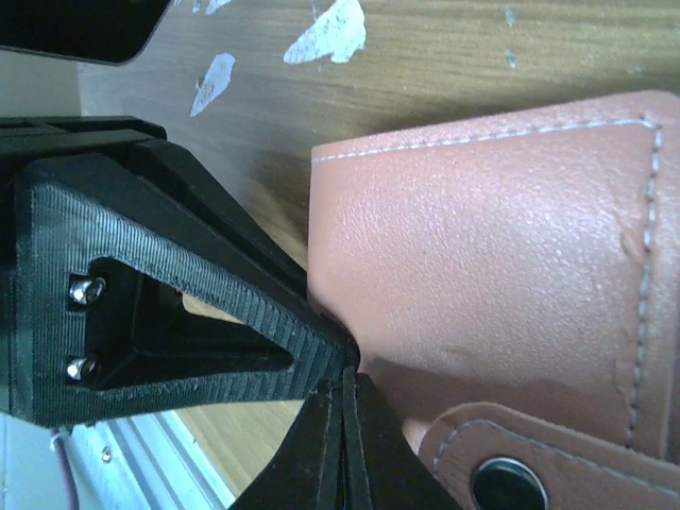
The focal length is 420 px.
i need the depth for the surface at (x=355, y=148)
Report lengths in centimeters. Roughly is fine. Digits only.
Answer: 9
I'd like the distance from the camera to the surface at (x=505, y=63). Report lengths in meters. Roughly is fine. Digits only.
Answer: 0.08
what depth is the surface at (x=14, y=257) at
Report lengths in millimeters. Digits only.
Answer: 83
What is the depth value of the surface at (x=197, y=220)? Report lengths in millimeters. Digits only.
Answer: 95
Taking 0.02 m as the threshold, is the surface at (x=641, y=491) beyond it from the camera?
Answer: yes
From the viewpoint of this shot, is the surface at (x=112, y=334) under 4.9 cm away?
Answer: no
